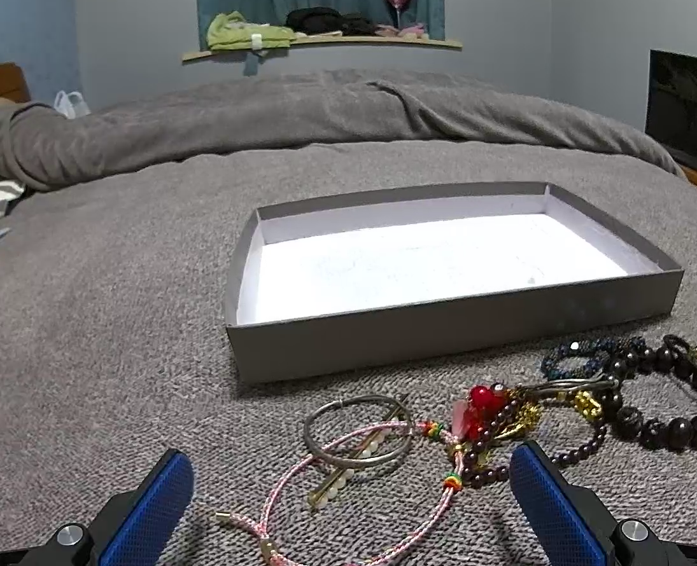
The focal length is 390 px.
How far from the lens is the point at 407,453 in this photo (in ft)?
0.476

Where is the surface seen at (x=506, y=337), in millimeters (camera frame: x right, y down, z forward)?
(84, 27, 196)

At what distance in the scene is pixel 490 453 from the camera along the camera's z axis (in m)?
0.142

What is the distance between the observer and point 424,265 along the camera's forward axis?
0.946 ft

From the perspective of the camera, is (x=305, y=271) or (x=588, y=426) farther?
(x=305, y=271)

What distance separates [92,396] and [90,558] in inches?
6.32

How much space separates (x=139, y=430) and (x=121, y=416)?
19 mm

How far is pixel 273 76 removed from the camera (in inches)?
47.94

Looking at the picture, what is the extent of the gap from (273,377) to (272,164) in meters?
0.498

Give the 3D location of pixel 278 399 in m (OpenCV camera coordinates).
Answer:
(-0.034, 0.055, 0.180)

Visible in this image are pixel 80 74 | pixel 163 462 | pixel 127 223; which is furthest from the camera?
pixel 80 74

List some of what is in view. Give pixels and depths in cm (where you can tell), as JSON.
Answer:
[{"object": "open grey tray", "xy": [415, 341], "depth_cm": 18.7}, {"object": "dark bead bracelet", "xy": [670, 404]}, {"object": "thin metal bangle", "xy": [355, 436]}, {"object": "pink cord bracelet", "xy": [352, 531]}, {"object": "grey bed cover", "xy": [65, 366], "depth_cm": 20.9}]

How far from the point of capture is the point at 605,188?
49.2 cm

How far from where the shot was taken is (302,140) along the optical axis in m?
0.734

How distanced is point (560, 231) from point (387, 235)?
0.165 m

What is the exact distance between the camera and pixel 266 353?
7.07 inches

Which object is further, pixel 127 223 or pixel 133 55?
pixel 133 55

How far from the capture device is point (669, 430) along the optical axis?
0.402 ft
